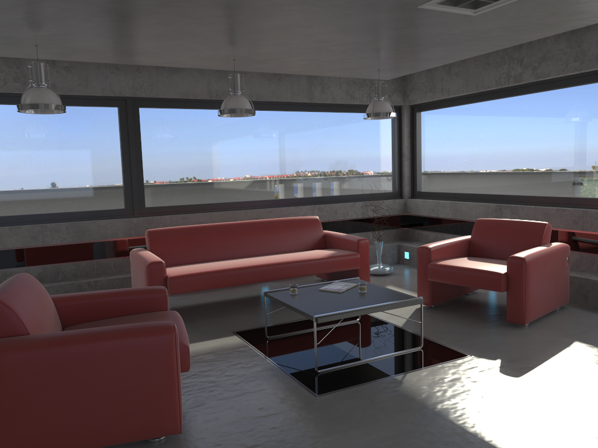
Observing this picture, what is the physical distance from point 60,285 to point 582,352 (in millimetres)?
5242

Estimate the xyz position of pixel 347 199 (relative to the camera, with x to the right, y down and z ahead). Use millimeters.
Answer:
(753, -383, 7995)

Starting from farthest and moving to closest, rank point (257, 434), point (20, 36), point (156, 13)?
point (20, 36) → point (156, 13) → point (257, 434)

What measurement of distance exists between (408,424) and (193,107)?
5.05 m

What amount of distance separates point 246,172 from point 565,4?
4483mm

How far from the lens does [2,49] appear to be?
4542mm

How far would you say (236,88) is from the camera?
525cm

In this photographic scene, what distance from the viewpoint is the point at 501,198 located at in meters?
6.83

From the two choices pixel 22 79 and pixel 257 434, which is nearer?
pixel 257 434

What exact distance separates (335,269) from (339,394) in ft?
8.13

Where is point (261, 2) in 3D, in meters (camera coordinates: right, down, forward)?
(-0.25, -1.50, 3.49)

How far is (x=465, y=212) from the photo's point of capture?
23.8ft

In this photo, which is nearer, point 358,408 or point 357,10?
point 358,408

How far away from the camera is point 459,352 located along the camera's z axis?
418 cm

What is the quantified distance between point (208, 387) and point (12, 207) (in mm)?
3769

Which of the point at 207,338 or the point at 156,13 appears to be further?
the point at 207,338

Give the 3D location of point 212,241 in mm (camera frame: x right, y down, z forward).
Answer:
(-1008, 208, 6061)

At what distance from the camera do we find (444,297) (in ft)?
18.2

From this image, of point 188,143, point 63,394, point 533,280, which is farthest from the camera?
point 188,143

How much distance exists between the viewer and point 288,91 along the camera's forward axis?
728 cm

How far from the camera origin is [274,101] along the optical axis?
723cm

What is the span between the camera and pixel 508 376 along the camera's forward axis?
145 inches

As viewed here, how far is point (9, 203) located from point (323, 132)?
4.27 metres
